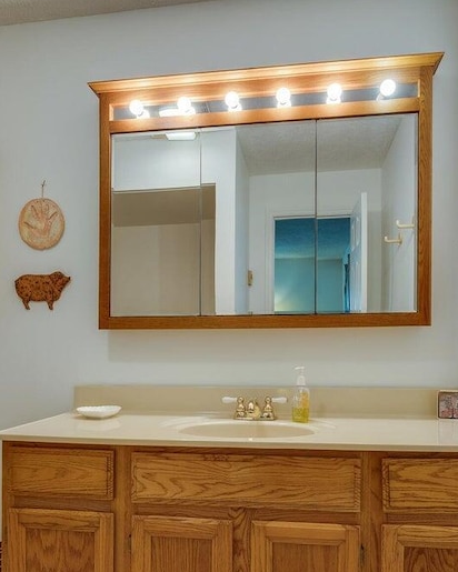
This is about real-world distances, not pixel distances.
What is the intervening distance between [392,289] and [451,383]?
0.43 m

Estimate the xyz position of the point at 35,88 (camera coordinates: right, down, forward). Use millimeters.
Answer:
(-842, -851, 2427)

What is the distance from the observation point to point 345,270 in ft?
6.81

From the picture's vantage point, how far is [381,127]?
2.13 metres

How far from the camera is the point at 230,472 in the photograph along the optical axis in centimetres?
157

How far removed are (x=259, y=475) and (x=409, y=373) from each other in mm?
827

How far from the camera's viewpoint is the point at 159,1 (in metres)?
2.33

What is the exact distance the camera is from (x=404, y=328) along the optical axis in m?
2.09

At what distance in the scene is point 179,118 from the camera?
2242 mm

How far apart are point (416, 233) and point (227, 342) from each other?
0.84 metres

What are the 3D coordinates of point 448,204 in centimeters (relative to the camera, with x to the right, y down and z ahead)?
(85, -31, 211)

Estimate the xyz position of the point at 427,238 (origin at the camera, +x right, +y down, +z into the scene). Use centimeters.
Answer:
(75, -18, 205)

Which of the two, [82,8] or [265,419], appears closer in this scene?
[265,419]

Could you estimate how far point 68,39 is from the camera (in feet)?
7.95

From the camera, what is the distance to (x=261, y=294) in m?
2.13

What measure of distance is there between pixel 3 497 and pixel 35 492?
11cm

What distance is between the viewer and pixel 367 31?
2.22 m

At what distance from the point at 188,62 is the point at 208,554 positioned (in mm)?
1898

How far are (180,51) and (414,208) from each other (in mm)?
1157
